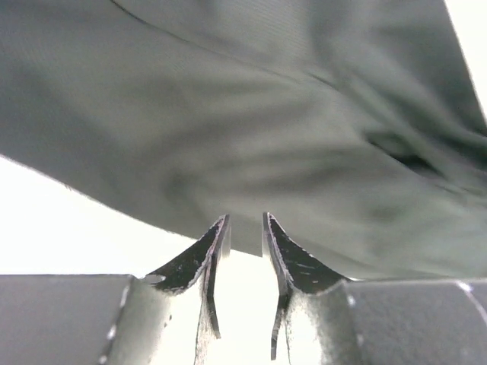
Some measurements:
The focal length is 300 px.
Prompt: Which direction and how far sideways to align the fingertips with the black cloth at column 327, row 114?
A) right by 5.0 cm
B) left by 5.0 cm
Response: A

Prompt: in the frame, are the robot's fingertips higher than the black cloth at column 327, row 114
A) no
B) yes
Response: A

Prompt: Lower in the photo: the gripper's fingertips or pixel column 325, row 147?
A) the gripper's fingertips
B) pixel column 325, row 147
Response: A

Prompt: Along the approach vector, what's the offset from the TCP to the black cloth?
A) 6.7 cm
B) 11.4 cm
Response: A

